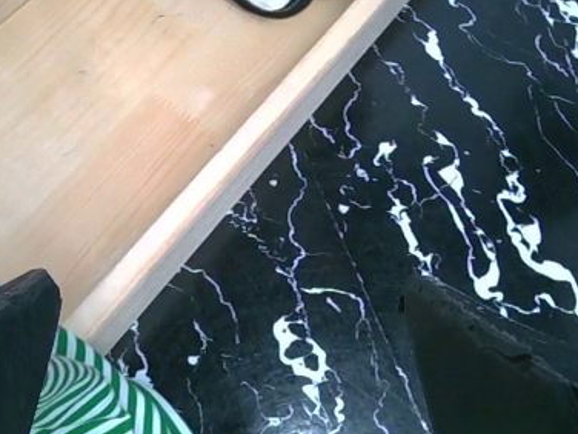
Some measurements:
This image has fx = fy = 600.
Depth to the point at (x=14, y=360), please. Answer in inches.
4.6in
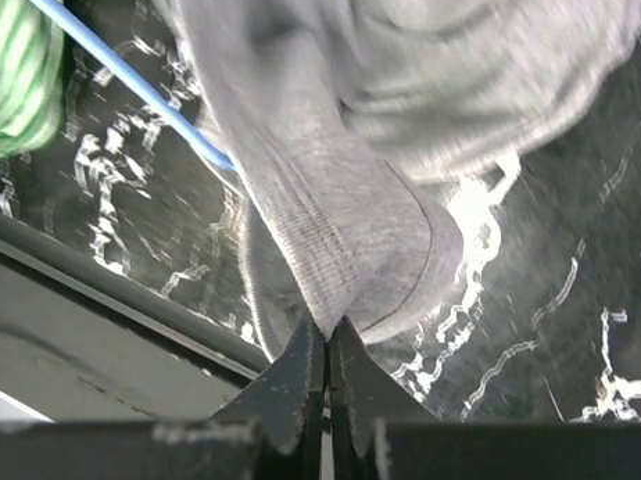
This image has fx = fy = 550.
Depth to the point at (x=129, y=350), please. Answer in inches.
15.1in
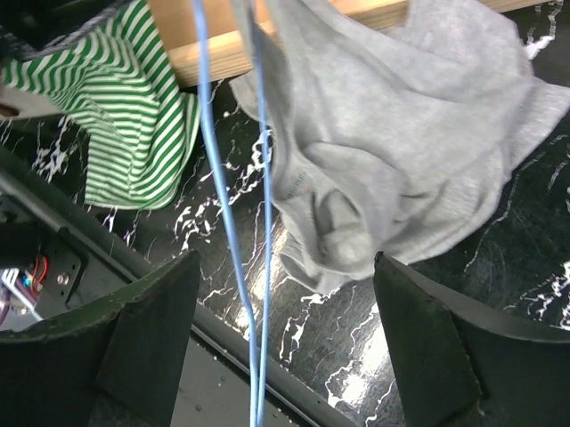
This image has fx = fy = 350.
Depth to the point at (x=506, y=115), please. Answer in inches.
10.0in
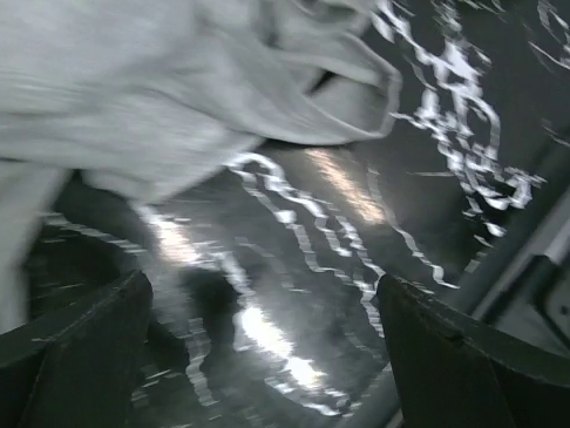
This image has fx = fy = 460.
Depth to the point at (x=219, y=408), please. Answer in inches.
8.7in
